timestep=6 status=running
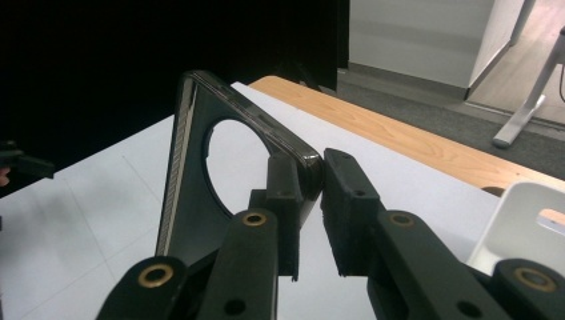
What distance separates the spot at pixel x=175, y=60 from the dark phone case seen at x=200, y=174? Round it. It's about 99 cm.
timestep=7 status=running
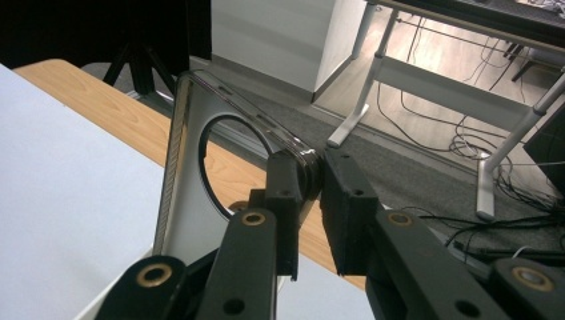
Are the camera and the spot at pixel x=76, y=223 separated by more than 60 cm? No.
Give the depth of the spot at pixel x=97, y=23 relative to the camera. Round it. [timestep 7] Roughly 127 cm.
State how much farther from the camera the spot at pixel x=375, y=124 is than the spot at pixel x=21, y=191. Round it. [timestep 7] The gap is 138 cm.
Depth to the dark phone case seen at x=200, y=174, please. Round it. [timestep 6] The camera is 16 cm from the dark phone case seen at x=200, y=174.
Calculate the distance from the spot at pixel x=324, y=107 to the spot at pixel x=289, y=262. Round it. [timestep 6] My estimate is 54 cm.
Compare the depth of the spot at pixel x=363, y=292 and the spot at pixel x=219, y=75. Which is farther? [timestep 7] My answer is the spot at pixel x=219, y=75.
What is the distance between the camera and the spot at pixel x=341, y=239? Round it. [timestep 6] Depth: 8 cm.
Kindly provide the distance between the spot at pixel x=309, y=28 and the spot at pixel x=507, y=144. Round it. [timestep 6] Somewhere around 105 cm.
